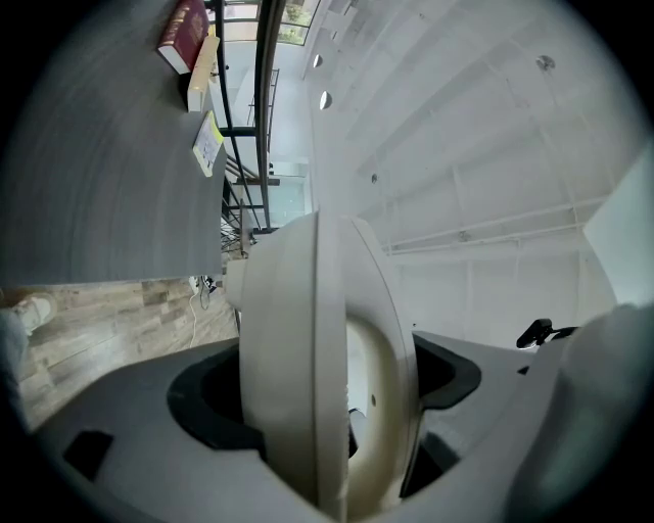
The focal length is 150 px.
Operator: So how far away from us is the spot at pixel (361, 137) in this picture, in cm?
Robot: That's 401.3 cm.
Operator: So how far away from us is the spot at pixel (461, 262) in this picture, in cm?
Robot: About 188.2 cm from the camera.
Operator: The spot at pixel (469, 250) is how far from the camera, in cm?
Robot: Depth: 169.8 cm.
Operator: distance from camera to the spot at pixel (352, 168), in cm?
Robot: The depth is 456.8 cm.
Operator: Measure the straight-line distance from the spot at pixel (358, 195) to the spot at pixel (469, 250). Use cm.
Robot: I'd say 356.8 cm.
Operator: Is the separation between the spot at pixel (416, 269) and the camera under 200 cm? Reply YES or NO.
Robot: NO
